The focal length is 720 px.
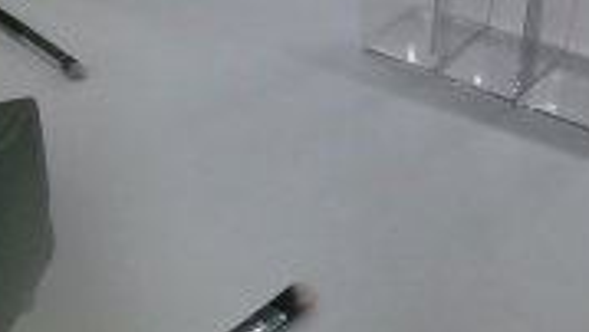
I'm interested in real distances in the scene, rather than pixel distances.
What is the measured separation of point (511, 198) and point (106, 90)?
18.2 centimetres

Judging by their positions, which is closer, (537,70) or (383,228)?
(383,228)

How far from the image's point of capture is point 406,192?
264mm

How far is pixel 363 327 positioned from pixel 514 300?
1.89 inches

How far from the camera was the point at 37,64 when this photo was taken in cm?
34.6

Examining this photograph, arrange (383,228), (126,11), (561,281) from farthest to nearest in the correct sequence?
(126,11) → (383,228) → (561,281)

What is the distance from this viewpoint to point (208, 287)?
0.235 m

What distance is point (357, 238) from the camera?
248 millimetres

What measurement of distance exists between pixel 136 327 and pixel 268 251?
48 mm

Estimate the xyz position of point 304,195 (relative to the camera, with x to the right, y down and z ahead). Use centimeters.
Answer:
(0.4, 1.0, 26.6)

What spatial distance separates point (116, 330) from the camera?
224 mm

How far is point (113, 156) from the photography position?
289 mm

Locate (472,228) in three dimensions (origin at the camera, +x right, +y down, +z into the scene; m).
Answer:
(0.062, 0.021, 0.249)

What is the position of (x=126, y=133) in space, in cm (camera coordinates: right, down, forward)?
(-6.9, -1.4, 30.1)

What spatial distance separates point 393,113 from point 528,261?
3.68 inches

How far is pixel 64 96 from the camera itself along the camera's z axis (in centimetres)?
32.3

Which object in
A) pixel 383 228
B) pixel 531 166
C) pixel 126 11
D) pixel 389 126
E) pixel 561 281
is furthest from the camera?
pixel 126 11

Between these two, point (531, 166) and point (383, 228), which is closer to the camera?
point (383, 228)

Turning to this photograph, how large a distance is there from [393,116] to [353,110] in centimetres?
1.7

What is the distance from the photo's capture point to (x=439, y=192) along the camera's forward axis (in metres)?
0.264

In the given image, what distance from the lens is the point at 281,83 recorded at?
1.068 ft

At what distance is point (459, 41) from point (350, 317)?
0.139 m

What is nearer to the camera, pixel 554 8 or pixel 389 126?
pixel 554 8
